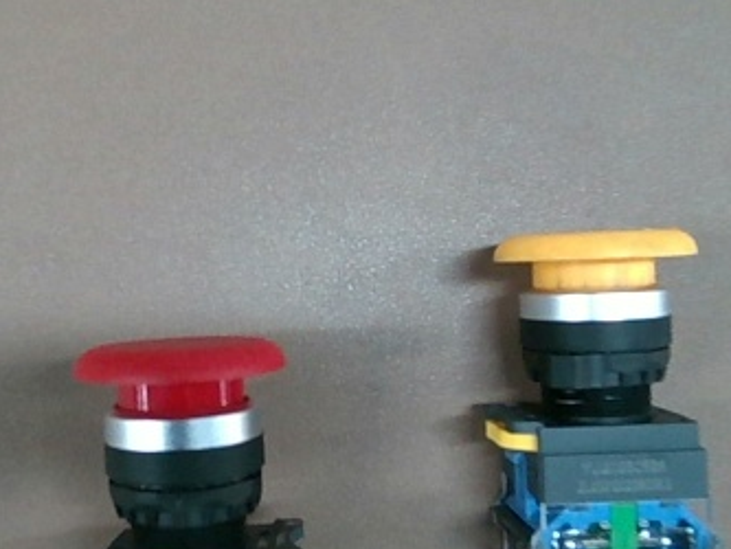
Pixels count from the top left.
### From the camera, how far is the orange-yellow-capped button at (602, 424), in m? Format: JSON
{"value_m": 0.172}

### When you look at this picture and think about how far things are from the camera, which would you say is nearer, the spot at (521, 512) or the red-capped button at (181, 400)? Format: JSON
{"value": "red-capped button at (181, 400)"}

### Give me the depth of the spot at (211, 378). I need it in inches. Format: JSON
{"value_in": 5.6}

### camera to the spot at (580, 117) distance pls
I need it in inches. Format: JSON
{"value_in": 7.9}

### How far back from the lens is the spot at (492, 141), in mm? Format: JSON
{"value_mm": 198}

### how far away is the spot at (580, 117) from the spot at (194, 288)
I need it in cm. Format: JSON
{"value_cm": 9.5}

